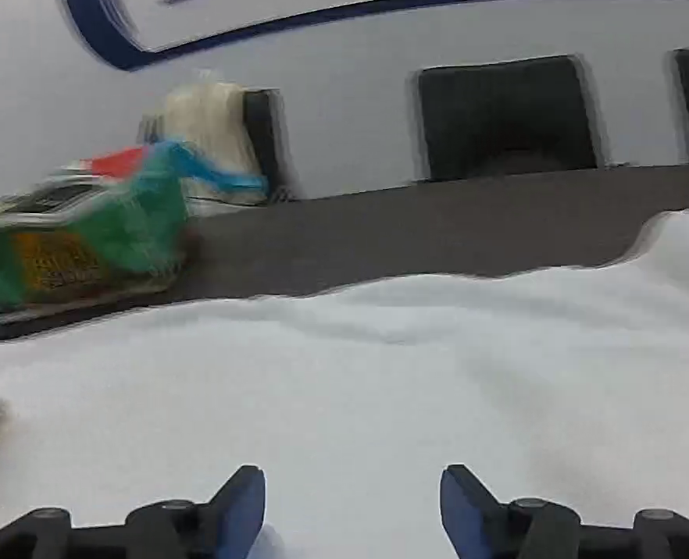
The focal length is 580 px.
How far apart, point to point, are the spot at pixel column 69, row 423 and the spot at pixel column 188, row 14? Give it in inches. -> 96.1 in
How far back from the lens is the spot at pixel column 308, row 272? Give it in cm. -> 64.1 cm
